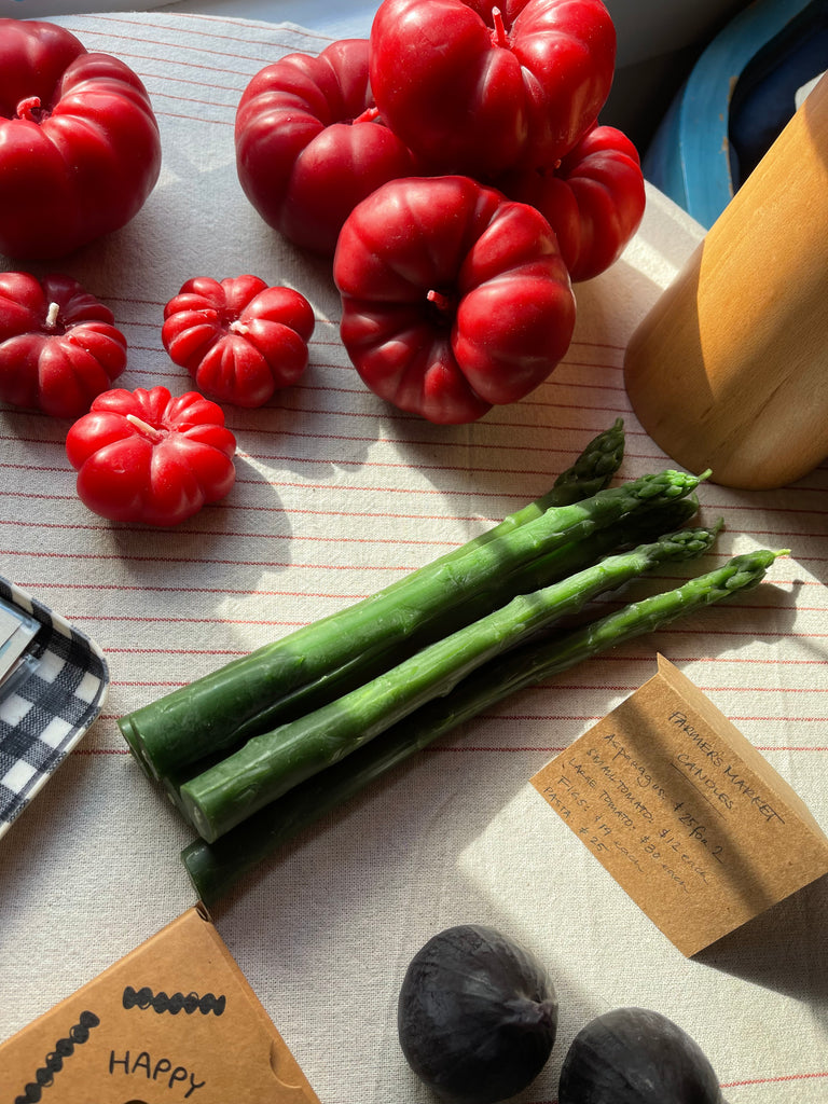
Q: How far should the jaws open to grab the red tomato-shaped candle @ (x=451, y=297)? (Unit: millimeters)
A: 83 mm
